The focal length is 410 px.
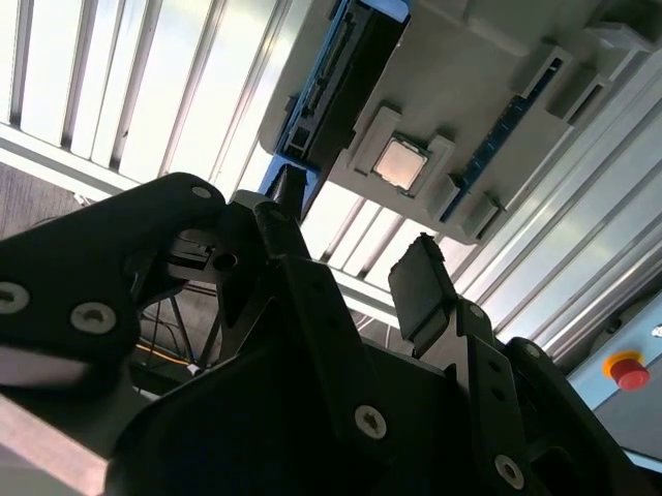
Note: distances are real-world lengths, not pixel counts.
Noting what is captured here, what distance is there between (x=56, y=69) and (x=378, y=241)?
29.1 centimetres

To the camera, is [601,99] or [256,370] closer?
[256,370]

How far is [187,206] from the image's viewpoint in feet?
0.317

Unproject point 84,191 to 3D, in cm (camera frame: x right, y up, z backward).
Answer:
(-21.5, 4.8, -35.7)

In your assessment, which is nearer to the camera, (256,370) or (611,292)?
(256,370)

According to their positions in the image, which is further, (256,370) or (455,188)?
(455,188)

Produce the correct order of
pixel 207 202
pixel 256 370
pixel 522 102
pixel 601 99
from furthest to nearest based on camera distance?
1. pixel 601 99
2. pixel 522 102
3. pixel 207 202
4. pixel 256 370

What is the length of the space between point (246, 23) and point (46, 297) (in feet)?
0.913

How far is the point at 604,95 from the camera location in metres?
0.278

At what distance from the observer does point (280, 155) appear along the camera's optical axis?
17.2 cm

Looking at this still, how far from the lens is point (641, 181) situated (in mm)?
339

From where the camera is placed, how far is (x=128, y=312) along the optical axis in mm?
67

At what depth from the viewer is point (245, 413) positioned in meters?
0.065

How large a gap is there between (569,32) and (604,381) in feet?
1.092

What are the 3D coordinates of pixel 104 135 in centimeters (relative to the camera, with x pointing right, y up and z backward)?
(-18.3, 9.0, -33.3)

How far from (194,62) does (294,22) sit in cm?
7.9

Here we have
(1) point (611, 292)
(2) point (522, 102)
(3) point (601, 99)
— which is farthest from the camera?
(1) point (611, 292)

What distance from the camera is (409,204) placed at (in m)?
0.345

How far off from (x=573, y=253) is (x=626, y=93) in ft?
0.468

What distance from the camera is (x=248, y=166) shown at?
34.3 centimetres

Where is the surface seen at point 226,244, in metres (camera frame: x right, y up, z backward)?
(-0.026, 0.000, -0.102)

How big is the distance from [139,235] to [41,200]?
1527mm

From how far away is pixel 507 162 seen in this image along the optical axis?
32.5 cm
